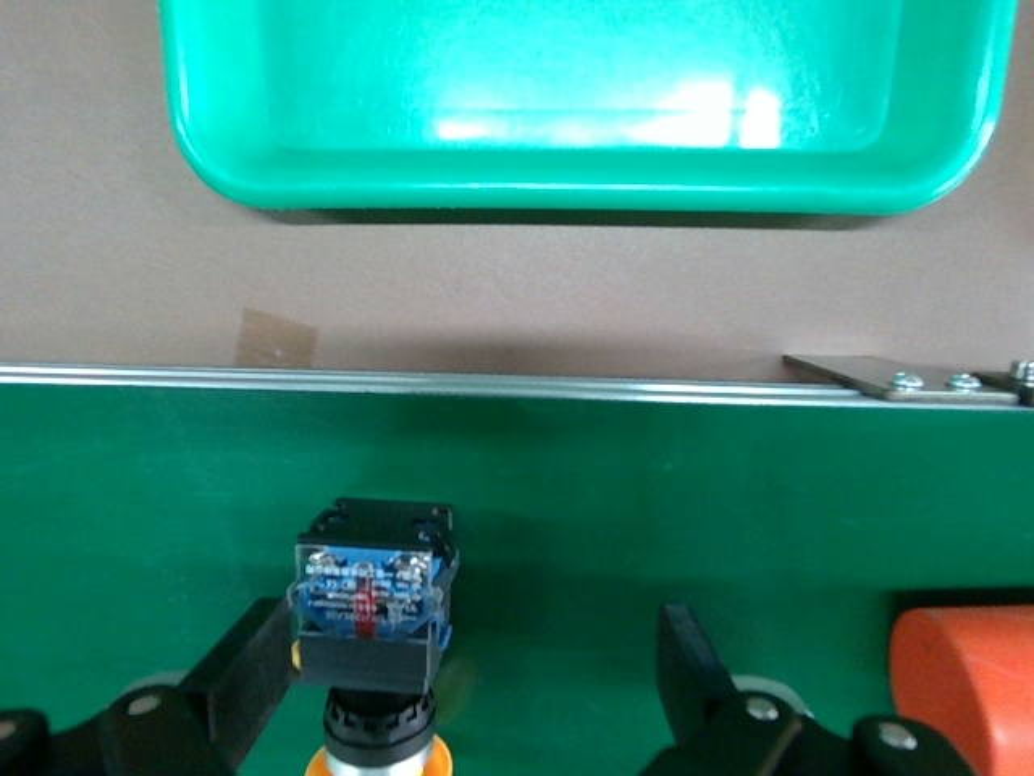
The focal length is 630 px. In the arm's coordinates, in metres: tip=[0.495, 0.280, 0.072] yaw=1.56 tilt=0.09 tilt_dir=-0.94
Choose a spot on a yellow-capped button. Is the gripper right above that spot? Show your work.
Yellow-capped button: pixel (375, 590)
Where the gripper would land: (484, 600)
Gap right in the picture ≈ -0.021 m
Gap up in the picture ≈ 0.018 m
Picture right, in the arm's axes = (cos(yaw), sin(yaw)) = (cos(1.56), sin(1.56)) = (0.011, 1.000)
Picture up, in the arm's axes = (-sin(yaw), cos(yaw)) = (-1.000, 0.011)
Move = gap right × picture right + gap up × picture up = -0.021 × (0.011, 1.000) + 0.018 × (-1.000, 0.011) = (-0.018, -0.021) m
Goal = tip + move = (0.495, 0.280) + (-0.018, -0.021) = (0.477, 0.259) m
Length of the move = √((-0.018)² + (-0.021)²) = 0.028 m
Lined up (within 0.02 m)? 0.028 ≥ 0.02, so no
